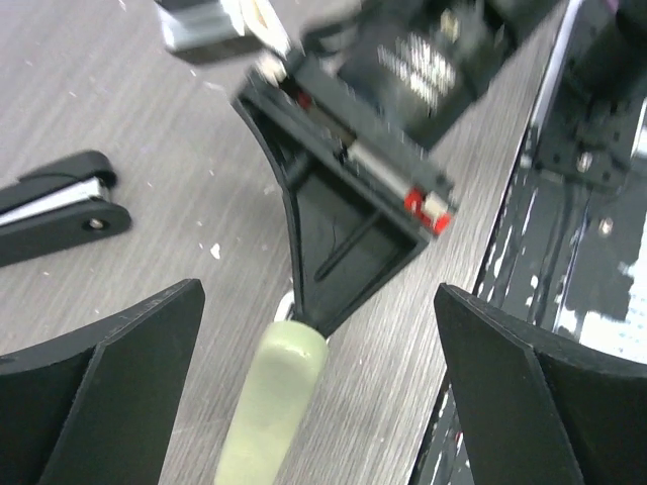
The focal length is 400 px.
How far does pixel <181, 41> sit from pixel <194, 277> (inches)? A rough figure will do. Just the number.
7
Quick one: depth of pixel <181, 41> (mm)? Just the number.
169
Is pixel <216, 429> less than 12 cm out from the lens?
Nope.
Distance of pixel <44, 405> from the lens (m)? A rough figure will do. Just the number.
0.06
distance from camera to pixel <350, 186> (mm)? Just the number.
172
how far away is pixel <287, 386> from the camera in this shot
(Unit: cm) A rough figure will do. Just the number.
16
